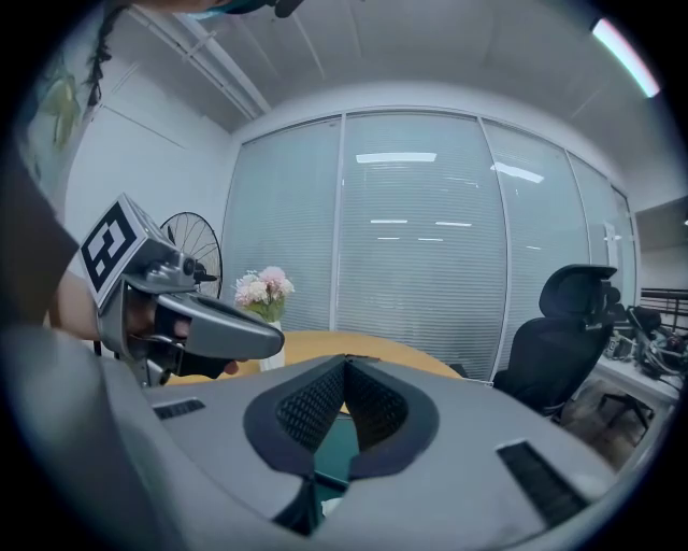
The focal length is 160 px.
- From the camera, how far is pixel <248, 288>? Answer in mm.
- It's 333 mm away.
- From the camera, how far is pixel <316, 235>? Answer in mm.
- It's 1076 mm away.
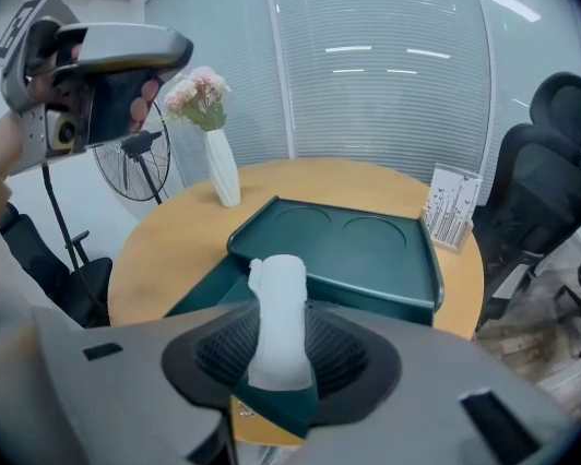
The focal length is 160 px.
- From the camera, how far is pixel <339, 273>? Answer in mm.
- It's 171 mm away.
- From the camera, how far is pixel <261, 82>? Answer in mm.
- It's 706 mm away.
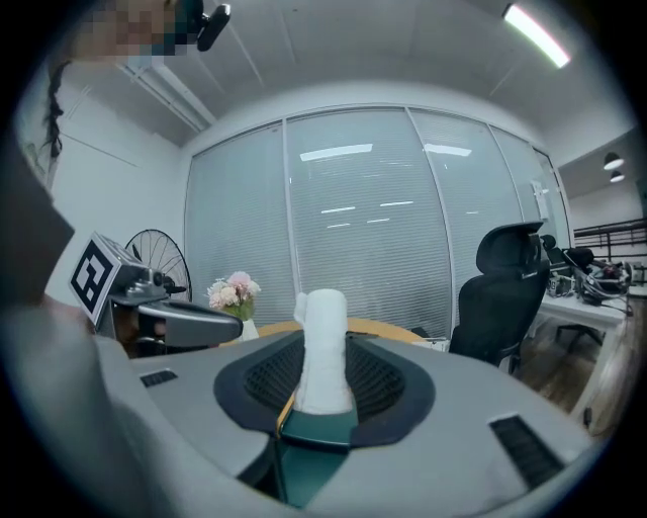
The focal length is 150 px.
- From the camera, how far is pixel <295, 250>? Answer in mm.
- It's 1059 mm away.
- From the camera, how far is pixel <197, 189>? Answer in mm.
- It's 1188 mm away.
